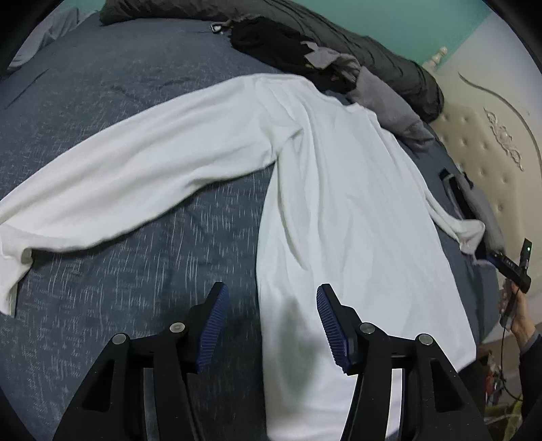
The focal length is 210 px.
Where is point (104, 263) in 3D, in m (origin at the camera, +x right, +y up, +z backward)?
(-0.149, -0.028, -0.142)

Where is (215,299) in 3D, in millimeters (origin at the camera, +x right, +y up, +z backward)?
(-28, -34, -100)

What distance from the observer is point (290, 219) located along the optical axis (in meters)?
0.23

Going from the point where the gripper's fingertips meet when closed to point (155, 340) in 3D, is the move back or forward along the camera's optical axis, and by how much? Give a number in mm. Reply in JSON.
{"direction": "back", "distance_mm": 61}

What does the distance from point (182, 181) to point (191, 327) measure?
0.16m

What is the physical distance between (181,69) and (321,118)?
285 mm

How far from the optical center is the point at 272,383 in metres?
0.15

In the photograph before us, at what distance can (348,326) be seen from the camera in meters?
0.08

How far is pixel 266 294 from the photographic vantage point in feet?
0.62

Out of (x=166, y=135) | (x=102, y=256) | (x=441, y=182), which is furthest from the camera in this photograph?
(x=441, y=182)

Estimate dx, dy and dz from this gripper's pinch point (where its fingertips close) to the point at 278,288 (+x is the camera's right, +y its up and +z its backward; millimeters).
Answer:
(7, -20, -64)

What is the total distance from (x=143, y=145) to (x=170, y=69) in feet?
0.72

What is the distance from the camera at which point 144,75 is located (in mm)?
235

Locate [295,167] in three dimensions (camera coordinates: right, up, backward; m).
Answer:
(0.031, 0.080, -0.254)

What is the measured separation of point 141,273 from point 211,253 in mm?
70

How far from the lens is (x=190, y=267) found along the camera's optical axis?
0.18 m

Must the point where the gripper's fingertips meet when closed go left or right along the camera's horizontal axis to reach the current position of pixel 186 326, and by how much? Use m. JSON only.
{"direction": "left", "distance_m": 0.036}

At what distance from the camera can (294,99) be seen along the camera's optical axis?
1.129 ft

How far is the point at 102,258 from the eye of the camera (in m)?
0.14

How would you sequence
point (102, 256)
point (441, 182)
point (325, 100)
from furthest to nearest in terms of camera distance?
1. point (441, 182)
2. point (325, 100)
3. point (102, 256)

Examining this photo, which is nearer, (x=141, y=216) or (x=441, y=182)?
(x=141, y=216)

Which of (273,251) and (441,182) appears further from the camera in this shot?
(441,182)

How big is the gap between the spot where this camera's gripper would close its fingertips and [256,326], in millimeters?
71

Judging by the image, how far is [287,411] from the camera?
5.57 inches

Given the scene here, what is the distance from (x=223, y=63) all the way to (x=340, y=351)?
496 mm

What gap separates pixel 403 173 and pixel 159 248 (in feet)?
1.61

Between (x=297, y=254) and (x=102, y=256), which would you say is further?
(x=297, y=254)
